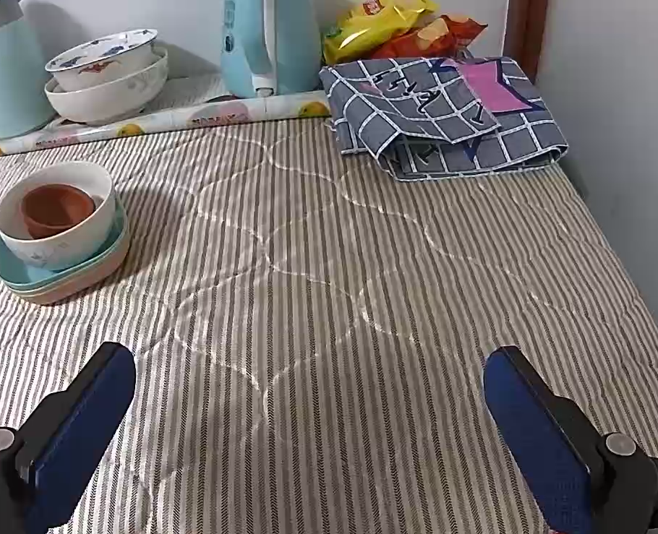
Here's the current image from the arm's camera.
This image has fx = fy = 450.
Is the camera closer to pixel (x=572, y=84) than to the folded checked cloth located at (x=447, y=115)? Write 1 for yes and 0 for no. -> 0
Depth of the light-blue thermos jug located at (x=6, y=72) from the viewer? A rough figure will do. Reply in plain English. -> The photo places the light-blue thermos jug located at (x=6, y=72) at a depth of 496 millimeters.
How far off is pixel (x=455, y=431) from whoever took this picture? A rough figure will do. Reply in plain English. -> In camera coordinates, pixel (x=455, y=431) has a depth of 292 millimeters.
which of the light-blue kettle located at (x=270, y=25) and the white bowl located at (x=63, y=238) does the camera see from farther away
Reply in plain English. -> From the camera's viewpoint, the farther of the light-blue kettle located at (x=270, y=25) and the white bowl located at (x=63, y=238) is the light-blue kettle.
